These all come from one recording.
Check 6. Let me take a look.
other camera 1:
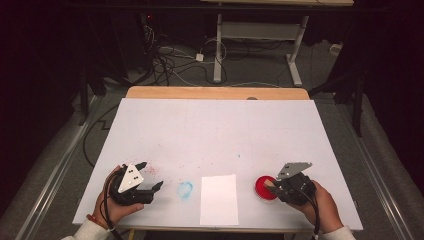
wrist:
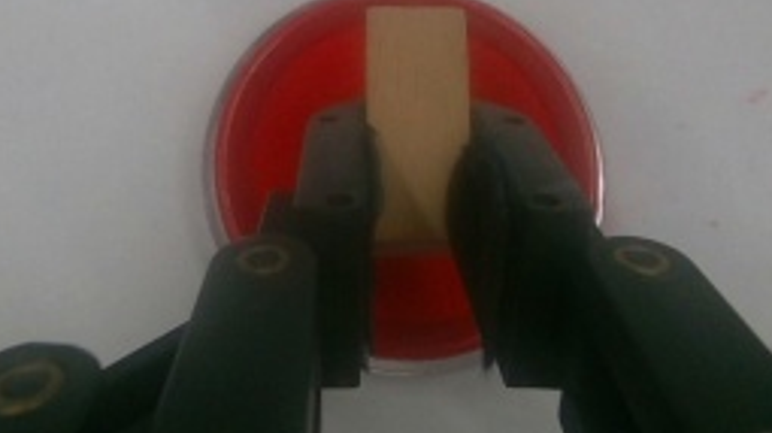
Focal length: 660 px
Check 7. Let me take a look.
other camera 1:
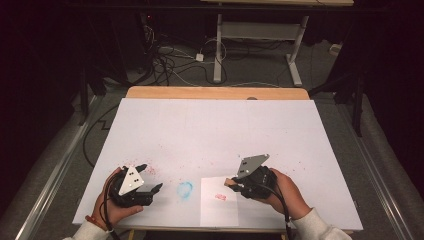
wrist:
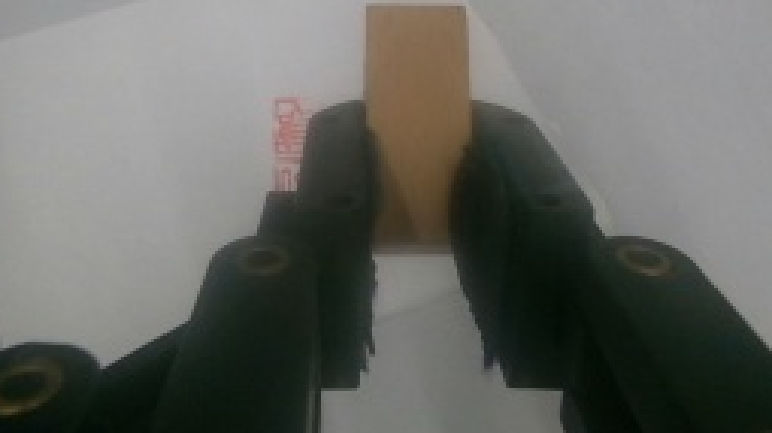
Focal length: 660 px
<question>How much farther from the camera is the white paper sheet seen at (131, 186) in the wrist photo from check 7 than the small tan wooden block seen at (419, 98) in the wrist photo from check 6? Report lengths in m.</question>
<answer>0.072 m</answer>
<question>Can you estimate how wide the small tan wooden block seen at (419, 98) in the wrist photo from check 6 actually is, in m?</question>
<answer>Approx. 0.014 m</answer>
